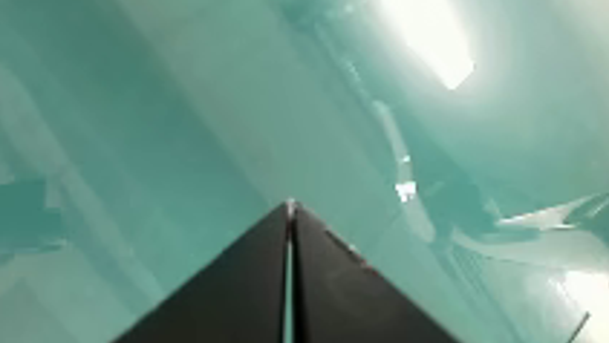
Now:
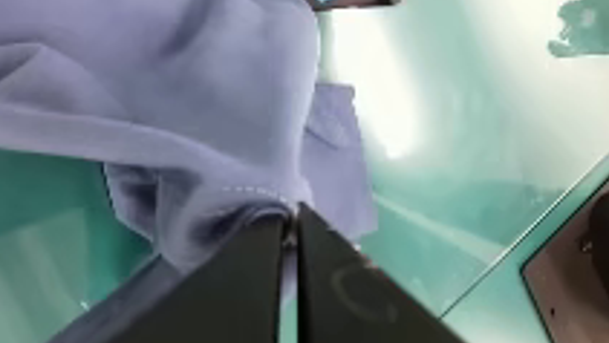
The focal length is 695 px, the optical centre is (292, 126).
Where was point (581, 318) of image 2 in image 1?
out of view
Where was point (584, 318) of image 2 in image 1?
out of view
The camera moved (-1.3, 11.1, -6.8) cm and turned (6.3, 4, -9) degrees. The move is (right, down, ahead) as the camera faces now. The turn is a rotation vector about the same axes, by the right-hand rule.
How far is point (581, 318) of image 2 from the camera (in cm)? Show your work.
Match in image 1: out of view, so can't triangulate
Depth by eye ≈ 66.4 cm
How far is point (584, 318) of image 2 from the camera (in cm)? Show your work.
Match in image 1: out of view, so can't triangulate
Depth by eye ≈ 66.6 cm
